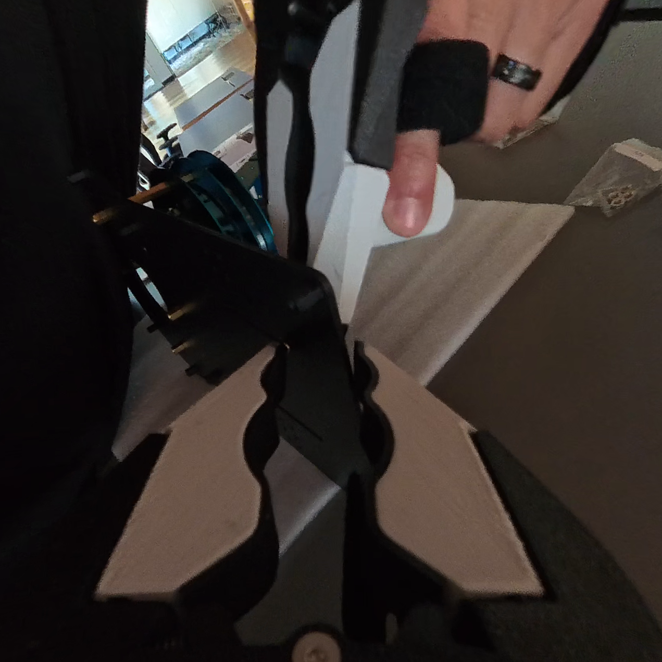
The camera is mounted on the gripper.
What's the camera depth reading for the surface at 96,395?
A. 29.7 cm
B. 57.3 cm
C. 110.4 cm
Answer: A
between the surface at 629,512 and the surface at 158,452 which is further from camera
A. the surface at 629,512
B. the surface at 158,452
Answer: A
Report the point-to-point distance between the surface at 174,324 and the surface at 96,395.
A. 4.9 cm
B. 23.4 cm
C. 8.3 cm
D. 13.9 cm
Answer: C
